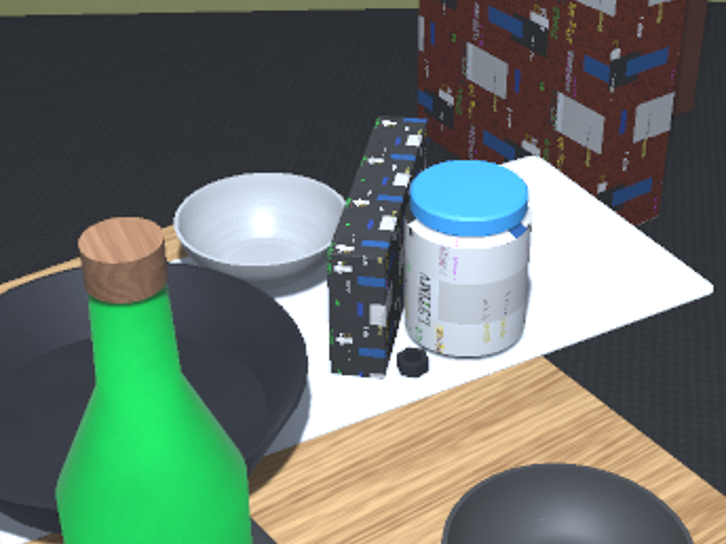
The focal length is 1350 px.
### From where this photo was taken, how far away is the spot at 416,188? Report lengths in cm.
86.7

### depth from camera for the box @ 372,249
Report lengths in cm.
83.6

### Where along the depth axis is the bowl @ 260,226, counting from the camera? Report lengths in cm.
101.9

